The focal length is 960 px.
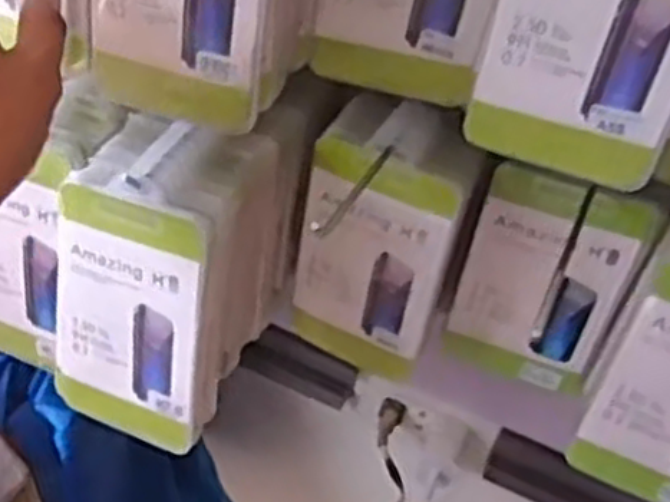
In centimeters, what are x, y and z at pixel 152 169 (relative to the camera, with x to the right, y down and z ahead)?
(-9.9, -4.4, 50.6)

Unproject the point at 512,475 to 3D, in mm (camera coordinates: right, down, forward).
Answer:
(137, 181, 818)

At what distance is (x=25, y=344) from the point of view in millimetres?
619

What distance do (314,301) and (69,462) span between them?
9.31 inches

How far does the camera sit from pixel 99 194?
496 mm

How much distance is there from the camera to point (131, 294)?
0.524 m

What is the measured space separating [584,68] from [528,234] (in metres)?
0.147

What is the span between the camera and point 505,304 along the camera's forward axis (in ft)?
2.088

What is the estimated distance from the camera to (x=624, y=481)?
63.0 centimetres

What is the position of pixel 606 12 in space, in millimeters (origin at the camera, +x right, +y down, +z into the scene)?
(117, -107, 453)

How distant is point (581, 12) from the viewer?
17.98 inches

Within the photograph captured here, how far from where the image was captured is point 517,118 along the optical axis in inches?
19.61

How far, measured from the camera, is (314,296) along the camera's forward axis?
63.3cm

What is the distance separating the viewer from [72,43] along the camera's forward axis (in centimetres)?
48.3
